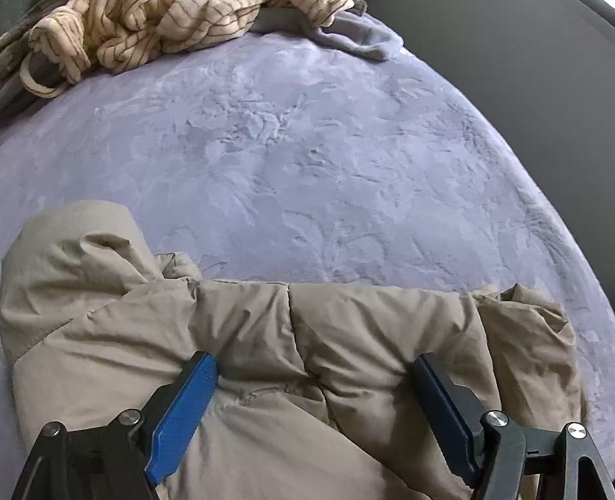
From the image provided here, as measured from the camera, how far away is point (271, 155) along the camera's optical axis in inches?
10.10

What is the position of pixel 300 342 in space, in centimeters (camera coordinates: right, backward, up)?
(-0.3, -12.3, -3.9)

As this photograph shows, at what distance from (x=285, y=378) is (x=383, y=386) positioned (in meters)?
0.04

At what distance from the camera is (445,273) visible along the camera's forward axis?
217mm

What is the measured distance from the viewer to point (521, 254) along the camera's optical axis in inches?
9.17

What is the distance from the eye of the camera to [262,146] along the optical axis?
261 mm

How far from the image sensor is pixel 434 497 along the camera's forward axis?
85 mm

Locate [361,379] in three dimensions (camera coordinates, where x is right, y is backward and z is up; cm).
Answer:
(2.2, -11.4, -5.4)

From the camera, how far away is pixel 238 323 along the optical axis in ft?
0.41

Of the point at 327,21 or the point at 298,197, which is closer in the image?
the point at 298,197

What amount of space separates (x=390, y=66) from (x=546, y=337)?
39.5cm

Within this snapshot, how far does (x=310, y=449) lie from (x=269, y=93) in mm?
329

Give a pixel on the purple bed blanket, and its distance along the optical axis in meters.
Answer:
[313, 148], 0.265 meters

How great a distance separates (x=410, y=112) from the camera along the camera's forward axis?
305mm

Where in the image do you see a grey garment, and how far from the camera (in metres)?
(352,35), 0.390 metres

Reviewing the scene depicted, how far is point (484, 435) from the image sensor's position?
60 mm

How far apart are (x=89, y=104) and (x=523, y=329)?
20.28 inches

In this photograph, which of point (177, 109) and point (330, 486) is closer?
point (330, 486)

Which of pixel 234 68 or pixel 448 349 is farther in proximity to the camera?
pixel 234 68

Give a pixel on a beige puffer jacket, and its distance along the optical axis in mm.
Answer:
[264,334], 123 mm
